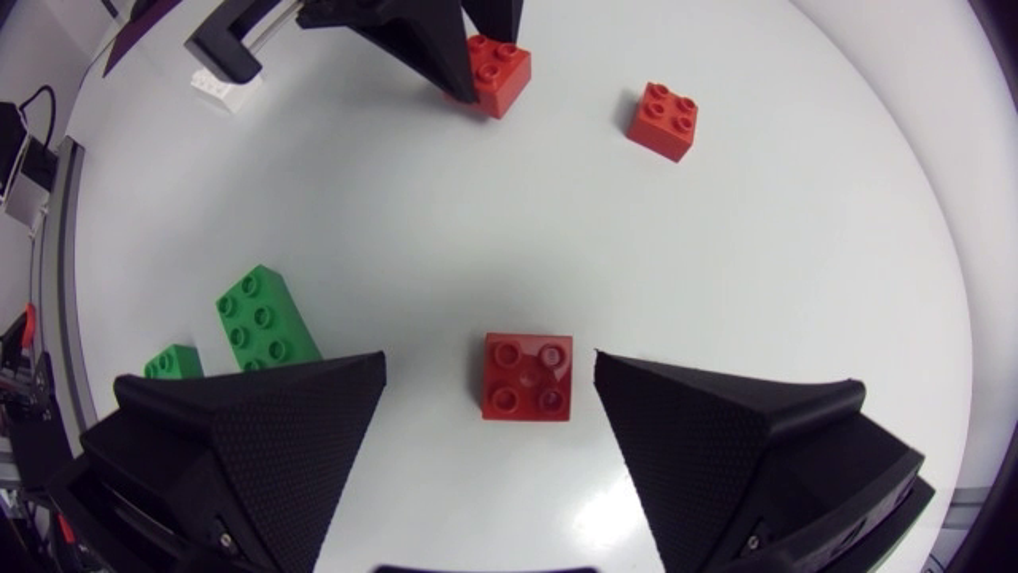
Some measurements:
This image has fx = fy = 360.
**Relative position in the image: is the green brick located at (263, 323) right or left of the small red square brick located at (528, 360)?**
Left

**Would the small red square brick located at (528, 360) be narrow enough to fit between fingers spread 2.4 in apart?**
Yes

